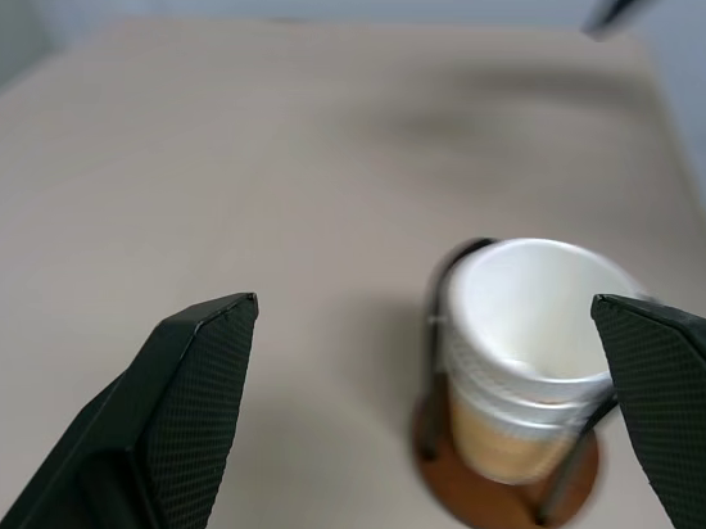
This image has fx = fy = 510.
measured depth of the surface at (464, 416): 9.2 inches.
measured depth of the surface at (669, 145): 18.7 inches.
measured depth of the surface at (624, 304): 3.6 inches.
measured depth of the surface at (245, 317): 3.9 inches.
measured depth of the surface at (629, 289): 7.4 inches.
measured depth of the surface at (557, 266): 8.4 inches.
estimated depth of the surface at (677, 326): 3.0 inches.
